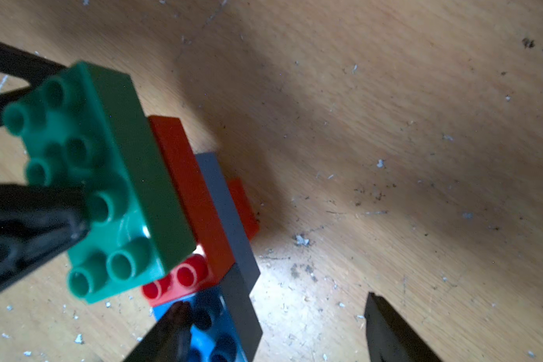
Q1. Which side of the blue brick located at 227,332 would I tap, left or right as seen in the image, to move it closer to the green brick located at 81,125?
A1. right

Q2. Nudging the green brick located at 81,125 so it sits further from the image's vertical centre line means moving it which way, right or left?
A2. left

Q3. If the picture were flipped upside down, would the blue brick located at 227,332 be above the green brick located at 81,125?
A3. yes

